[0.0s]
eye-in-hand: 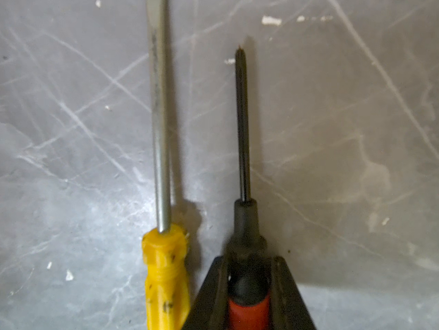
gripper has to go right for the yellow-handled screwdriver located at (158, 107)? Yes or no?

No

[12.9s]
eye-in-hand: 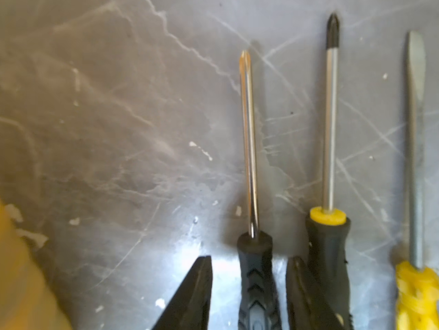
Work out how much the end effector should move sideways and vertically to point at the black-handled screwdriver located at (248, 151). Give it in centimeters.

Right: 0.3 centimeters, then up: 3.6 centimeters

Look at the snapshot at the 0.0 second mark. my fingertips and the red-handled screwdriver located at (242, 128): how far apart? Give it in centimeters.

5.5 centimeters

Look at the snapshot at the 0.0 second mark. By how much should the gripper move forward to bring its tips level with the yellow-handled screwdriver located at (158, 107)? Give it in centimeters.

1.7 centimeters

